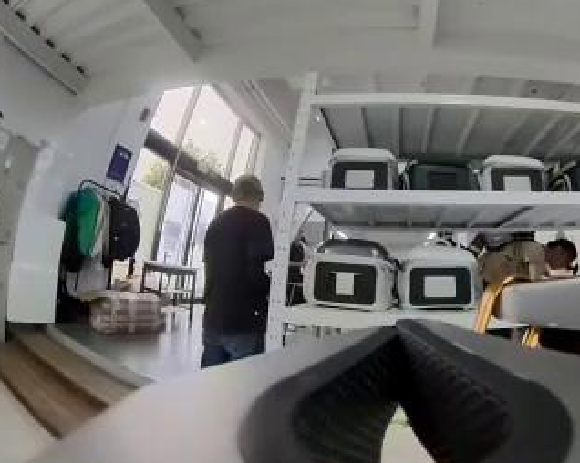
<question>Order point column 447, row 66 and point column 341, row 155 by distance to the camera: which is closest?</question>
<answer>Point column 341, row 155.</answer>
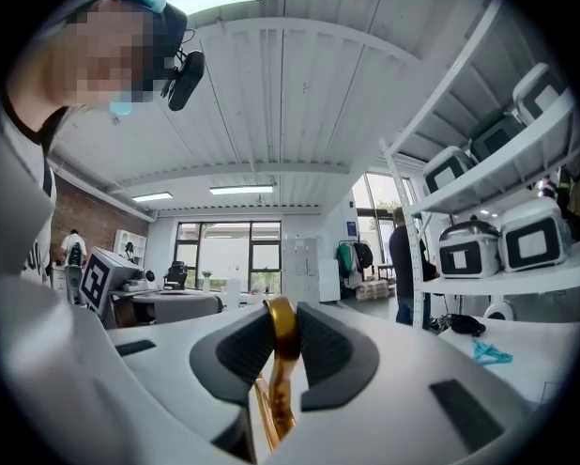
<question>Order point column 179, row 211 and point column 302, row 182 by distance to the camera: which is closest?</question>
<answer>Point column 302, row 182.</answer>
